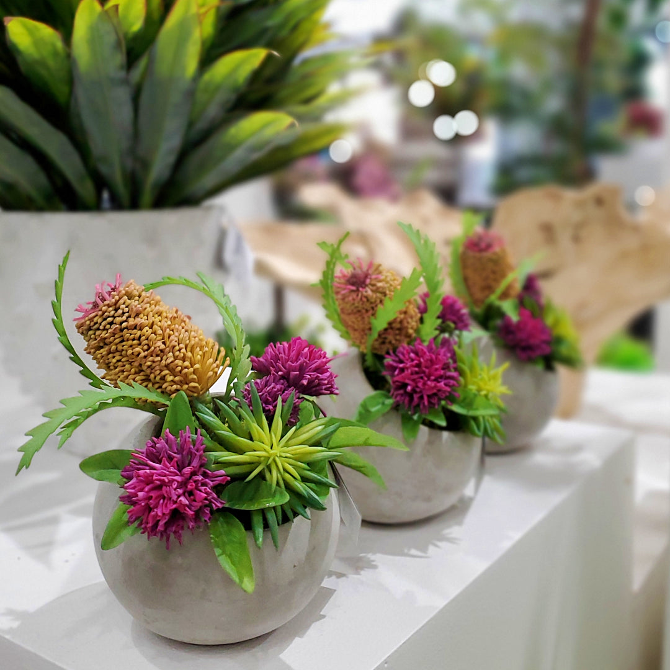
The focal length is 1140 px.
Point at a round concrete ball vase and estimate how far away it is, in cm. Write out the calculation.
Position in the image: (201, 580)
Edge pixels: (103, 572), (324, 576)
Span in the image = √((324 - 103)² + (576 - 572)²) = 221 px
Actual span ≈ 14.0 cm
Depth = focal length × actual span / span in the image = 1140 × 14.0 / 221 = 72.2 cm
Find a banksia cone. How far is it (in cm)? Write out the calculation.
Position in the image: (147, 341)
Edge pixels: (79, 306), (217, 378)
Span in the image = √((217 - 79)² + (378 - 306)²) = 156 px
Actual span ≈ 10.1 cm
Depth = focal length × actual span / span in the image = 1140 × 10.1 / 156 = 73.8 cm
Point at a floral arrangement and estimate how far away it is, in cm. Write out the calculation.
Position in the image: (203, 426)
Edge pixels: (53, 321), (324, 501)
Span in the image = √((324 - 53)² + (501 - 321)²) = 325 px
Actual span ≈ 20.9 cm
Depth = focal length × actual span / span in the image = 1140 × 20.9 / 325 = 73.3 cm
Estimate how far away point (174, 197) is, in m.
1.122
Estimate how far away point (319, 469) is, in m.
0.749
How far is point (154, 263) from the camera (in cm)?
107.8
